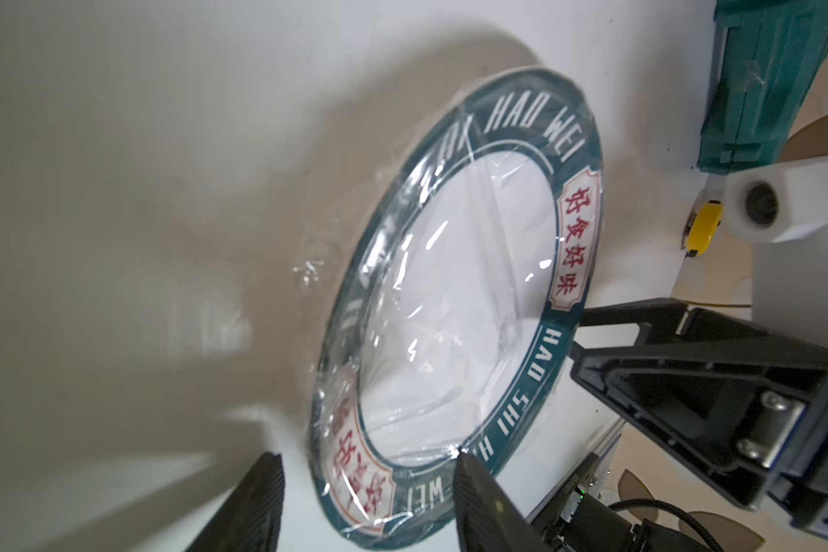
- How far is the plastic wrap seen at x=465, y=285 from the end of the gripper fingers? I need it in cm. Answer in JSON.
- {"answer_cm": 7.4}
